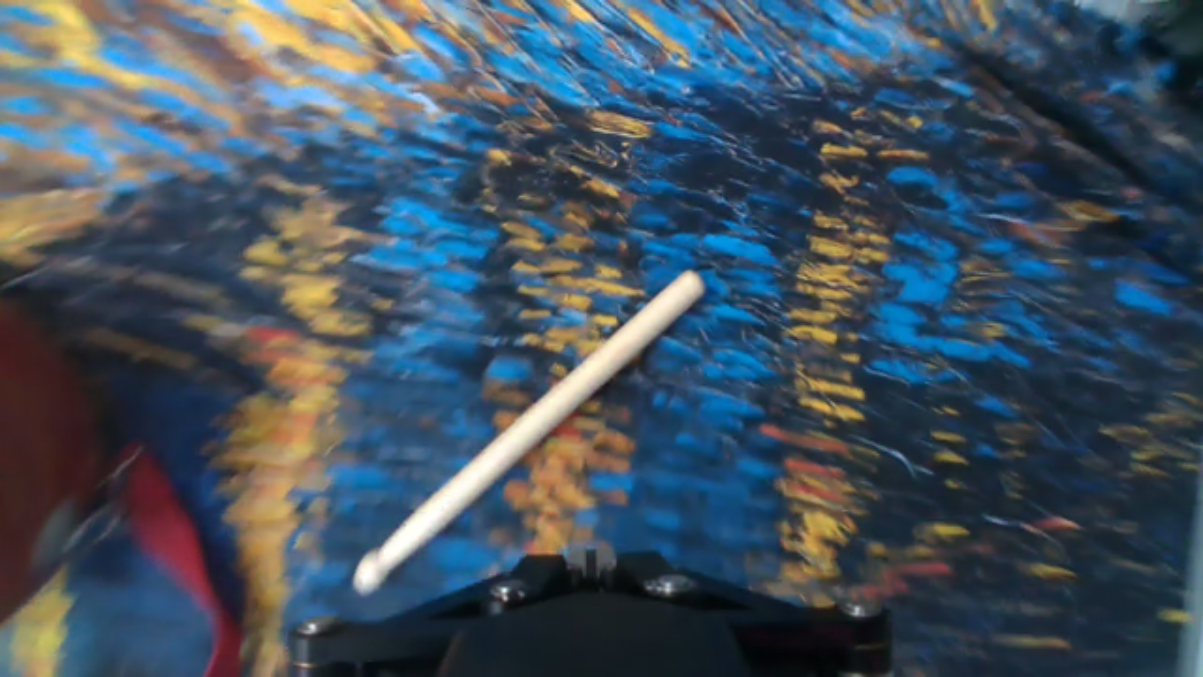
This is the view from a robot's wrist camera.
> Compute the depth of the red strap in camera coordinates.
16.5 in
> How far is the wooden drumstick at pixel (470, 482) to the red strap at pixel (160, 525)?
6.0 in
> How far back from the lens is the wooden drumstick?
16.6 in
